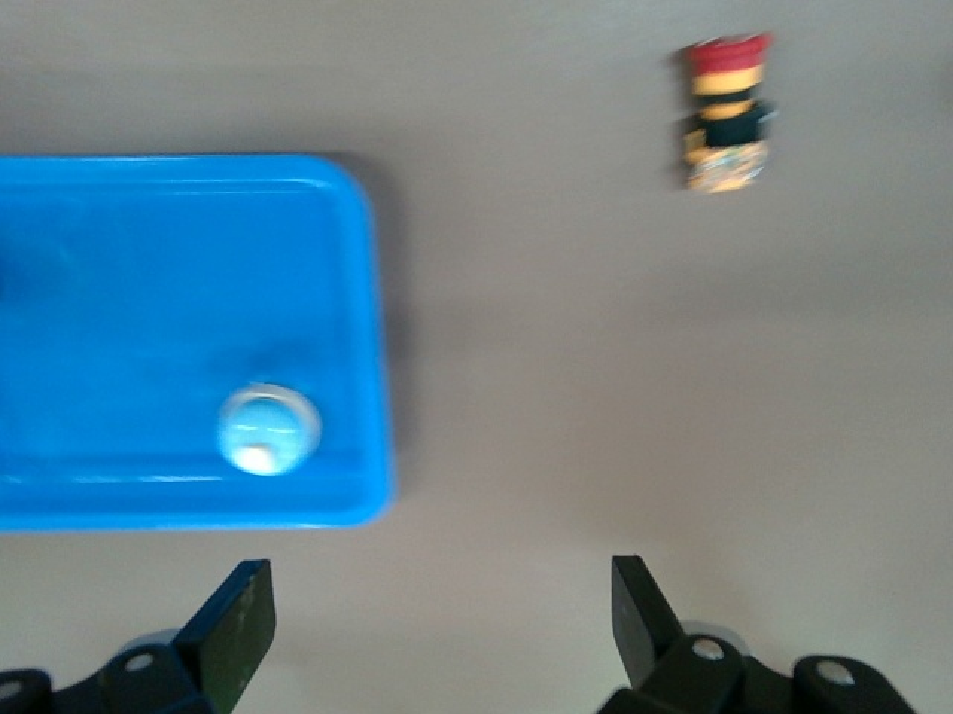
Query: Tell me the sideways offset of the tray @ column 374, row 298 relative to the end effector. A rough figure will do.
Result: 0.06 m left.
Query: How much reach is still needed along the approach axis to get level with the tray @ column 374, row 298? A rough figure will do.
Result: Approximately 0.23 m.
